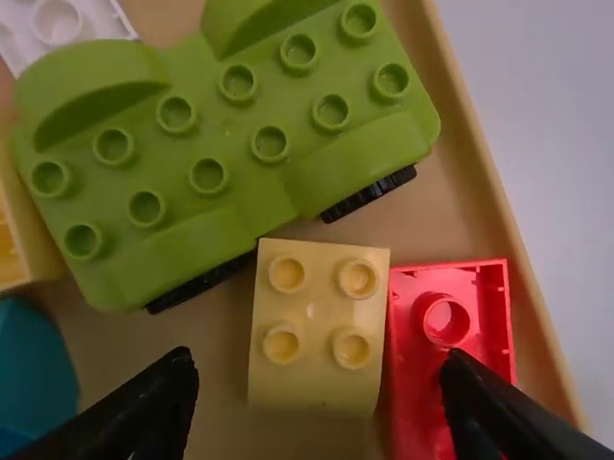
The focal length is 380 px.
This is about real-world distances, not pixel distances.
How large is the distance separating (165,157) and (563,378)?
0.379ft

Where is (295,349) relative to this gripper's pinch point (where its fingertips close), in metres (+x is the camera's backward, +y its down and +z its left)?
(0.006, -0.007, 0.005)

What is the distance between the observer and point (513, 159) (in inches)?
4.45

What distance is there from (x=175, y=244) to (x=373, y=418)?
0.075 m

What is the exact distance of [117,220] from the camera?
0.086 metres

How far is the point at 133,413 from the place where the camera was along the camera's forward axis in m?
0.064

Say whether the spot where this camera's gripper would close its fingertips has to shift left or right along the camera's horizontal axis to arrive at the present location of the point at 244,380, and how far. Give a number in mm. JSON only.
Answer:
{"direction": "left", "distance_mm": 21}

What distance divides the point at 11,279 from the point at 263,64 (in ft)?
0.251

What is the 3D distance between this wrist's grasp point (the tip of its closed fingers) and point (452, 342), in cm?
3.6

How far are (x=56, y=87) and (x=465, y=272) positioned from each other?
0.106 metres

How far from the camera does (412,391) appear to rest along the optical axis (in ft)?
0.328

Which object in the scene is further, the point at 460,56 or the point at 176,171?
the point at 460,56

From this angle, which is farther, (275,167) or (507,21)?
(507,21)

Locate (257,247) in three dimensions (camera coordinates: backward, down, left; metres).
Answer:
(-0.094, 0.003, 0.014)

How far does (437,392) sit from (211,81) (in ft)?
0.319

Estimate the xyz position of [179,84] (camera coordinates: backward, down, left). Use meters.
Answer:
(-0.087, -0.035, 0.032)

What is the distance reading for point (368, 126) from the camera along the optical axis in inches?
3.16

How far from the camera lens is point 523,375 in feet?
0.345

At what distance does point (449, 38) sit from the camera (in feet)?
0.370

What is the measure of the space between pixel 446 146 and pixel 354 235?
3.7cm

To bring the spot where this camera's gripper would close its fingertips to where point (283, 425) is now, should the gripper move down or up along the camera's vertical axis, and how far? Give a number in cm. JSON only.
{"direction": "down", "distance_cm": 2.1}

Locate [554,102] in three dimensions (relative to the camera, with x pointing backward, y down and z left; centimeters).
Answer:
(-11.4, -4.0, -7.3)

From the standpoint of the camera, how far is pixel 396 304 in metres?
0.100

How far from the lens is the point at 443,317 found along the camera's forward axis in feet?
0.333
